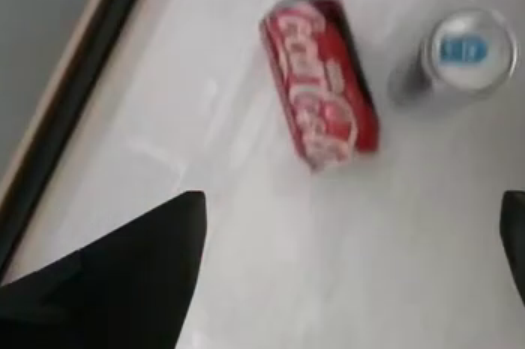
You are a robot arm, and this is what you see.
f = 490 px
Distance from the claw tips to the small silver can at (461,63) is estimated at eighteen centimetres.
Projected onto the approach axis, the distance from the fingertips to the red Coca-Cola can at (305,29) comes to twenty-four centimetres.
The lateral and vertical move bringing the gripper in line with the red Coca-Cola can at (305,29) is one centimetre to the left and zero centimetres up.
